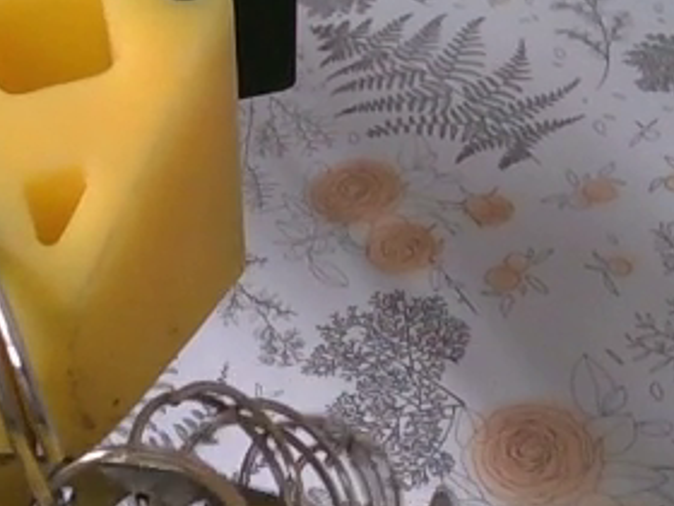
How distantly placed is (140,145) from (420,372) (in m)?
0.264

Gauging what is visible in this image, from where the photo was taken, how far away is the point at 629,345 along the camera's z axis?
325mm

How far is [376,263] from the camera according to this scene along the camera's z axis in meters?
0.369

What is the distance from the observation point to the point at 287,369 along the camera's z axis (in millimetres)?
337

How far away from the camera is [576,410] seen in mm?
309

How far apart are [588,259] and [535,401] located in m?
0.070

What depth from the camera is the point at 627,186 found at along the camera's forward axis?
382mm

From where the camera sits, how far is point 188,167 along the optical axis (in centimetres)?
7.9

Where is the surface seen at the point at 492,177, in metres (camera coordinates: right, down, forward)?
(0.064, -0.031, 0.397)

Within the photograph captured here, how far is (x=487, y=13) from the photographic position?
490mm

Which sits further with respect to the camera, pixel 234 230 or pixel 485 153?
pixel 485 153

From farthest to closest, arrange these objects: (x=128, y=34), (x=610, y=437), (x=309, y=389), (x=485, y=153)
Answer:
(x=485, y=153) → (x=309, y=389) → (x=610, y=437) → (x=128, y=34)

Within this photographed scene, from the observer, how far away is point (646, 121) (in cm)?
40.9

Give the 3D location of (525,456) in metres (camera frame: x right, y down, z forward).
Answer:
(0.060, 0.065, 0.299)

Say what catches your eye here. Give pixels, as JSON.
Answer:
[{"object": "small wire ring", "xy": [13, 386]}]

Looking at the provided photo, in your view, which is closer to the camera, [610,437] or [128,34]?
[128,34]

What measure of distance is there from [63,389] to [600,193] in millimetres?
339

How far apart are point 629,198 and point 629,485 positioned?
13.1cm
